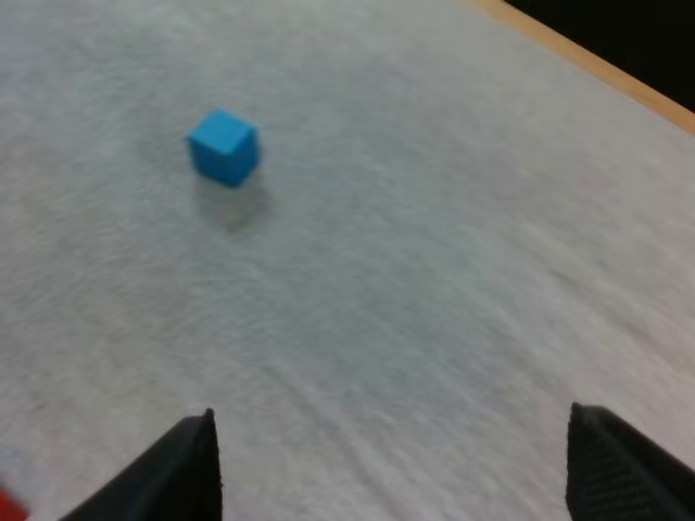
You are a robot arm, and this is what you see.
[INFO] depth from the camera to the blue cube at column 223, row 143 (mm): 523
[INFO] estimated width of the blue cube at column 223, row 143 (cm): 5.8
